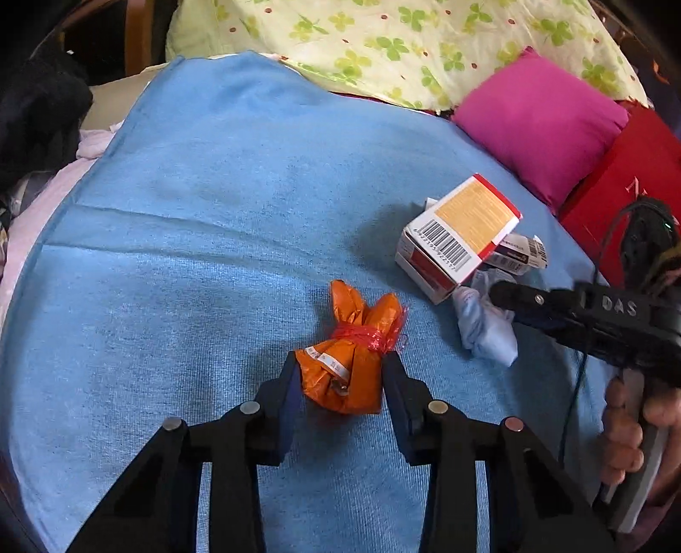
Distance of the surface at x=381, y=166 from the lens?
10.5 inches
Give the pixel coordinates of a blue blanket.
x=212, y=212
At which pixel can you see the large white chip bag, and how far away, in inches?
not found
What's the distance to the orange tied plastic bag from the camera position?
4.7 inches
